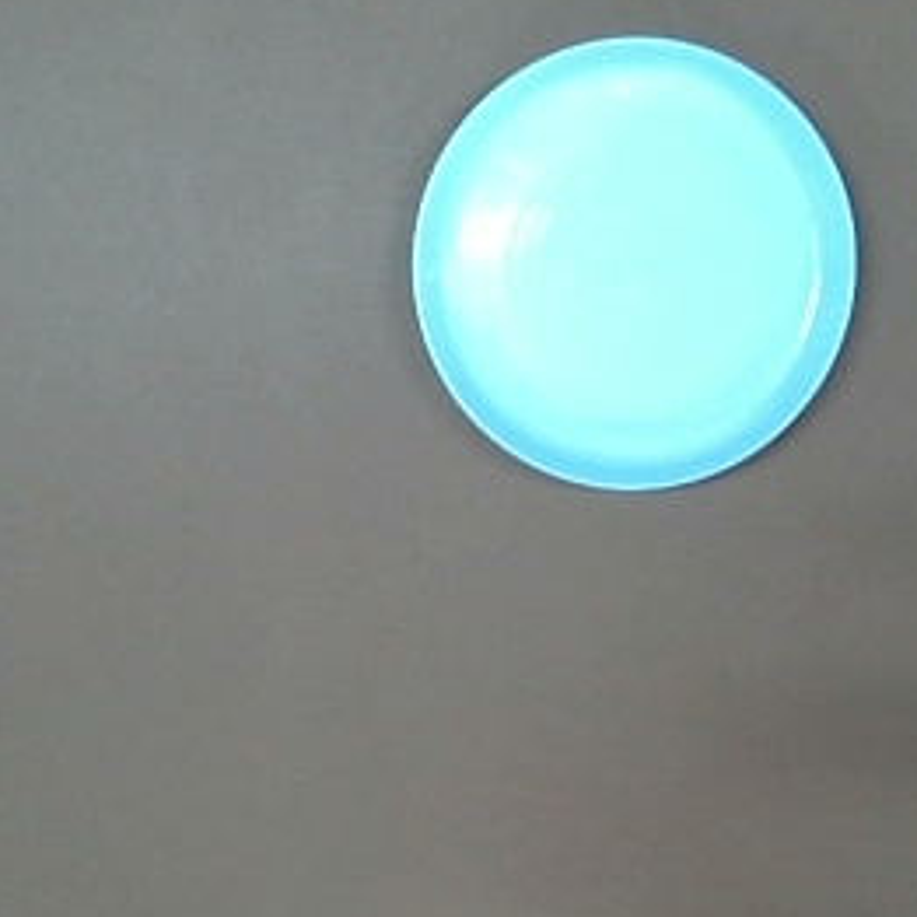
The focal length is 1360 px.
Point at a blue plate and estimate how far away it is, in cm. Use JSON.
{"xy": [631, 253], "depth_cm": 57.7}
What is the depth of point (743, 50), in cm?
56.4
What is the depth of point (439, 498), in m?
0.607
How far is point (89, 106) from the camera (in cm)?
58.5
